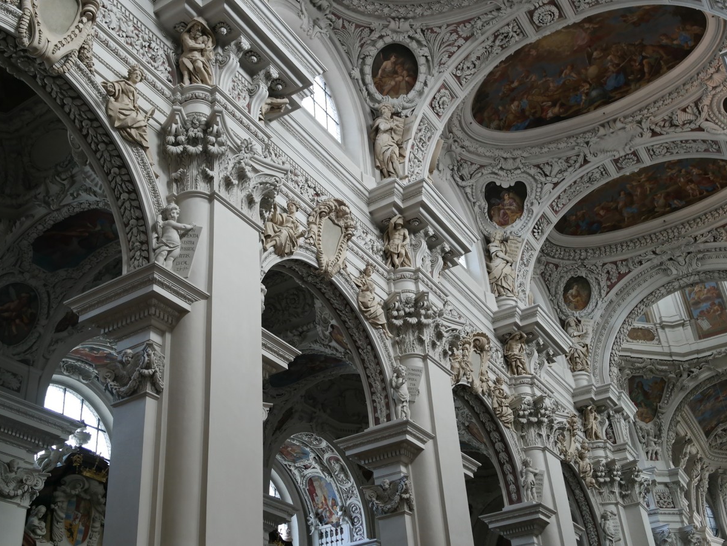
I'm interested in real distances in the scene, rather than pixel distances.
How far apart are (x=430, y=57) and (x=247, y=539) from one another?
9.41 m

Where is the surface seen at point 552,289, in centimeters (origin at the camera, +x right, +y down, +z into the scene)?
(463, 40, 2075)

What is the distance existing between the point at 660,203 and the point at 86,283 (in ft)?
47.1

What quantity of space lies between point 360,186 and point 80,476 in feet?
21.5

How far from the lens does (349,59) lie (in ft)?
44.1

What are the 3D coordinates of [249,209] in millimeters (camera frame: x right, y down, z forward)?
(-1119, -619, 8266)

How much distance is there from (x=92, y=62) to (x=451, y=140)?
994 centimetres

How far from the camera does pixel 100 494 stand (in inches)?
540

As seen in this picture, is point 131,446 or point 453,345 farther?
point 453,345

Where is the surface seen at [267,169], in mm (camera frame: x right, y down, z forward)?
(-971, -1050, 8534)

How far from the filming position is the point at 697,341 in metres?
27.7

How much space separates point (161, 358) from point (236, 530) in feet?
4.88

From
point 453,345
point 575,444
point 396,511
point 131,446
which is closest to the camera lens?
point 131,446

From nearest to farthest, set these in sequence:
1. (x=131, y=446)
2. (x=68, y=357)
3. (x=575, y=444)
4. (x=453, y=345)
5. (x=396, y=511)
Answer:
(x=131, y=446) < (x=396, y=511) < (x=453, y=345) < (x=68, y=357) < (x=575, y=444)

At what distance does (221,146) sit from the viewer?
7.96 meters

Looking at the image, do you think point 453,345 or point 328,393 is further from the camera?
point 328,393

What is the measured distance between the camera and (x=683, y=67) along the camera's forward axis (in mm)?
16087

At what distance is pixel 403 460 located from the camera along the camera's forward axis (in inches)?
406

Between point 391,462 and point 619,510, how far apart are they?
9962mm

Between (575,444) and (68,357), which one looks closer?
(68,357)

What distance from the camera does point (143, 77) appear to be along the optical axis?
8049 millimetres

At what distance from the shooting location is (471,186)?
1705 cm

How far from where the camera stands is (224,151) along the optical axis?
801 centimetres
